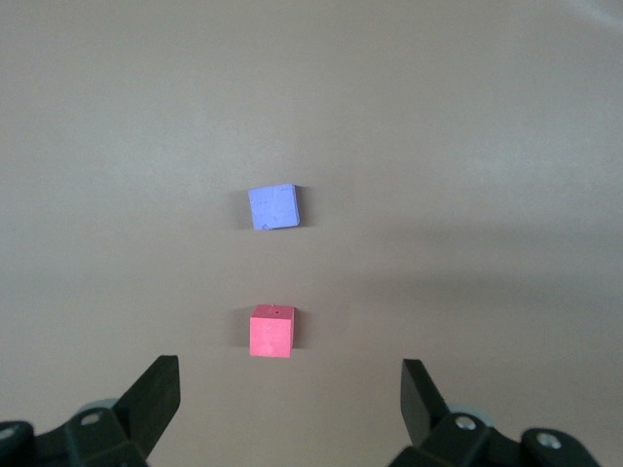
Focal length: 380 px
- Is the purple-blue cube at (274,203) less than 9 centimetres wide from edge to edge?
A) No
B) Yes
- B)
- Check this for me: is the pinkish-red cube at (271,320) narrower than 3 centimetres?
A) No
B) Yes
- A)
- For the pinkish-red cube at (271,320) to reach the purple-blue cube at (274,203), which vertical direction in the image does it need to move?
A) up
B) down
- A)
